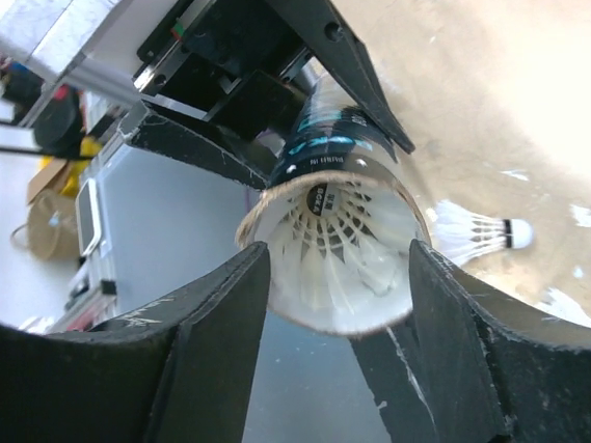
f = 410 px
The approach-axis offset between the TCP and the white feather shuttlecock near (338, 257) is 0.008 meters.
